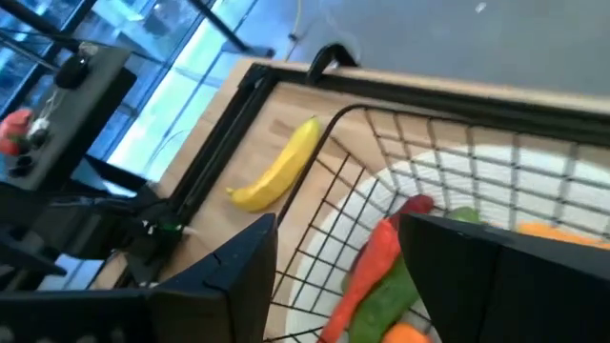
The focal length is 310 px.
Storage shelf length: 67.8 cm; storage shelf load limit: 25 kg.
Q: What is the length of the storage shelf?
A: 67.8 cm
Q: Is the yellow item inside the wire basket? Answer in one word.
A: No
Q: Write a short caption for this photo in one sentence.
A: A robot's wrist camera looks down at a black wire basket of colorful produce, with a yellow banana-shaped item beside it.
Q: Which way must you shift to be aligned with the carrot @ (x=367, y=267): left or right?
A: Looks like right.
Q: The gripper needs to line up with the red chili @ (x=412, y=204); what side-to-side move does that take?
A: Estimate: 9.0 cm right.
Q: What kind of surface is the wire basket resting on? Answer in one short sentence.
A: It rests on a light wooden tabletop.
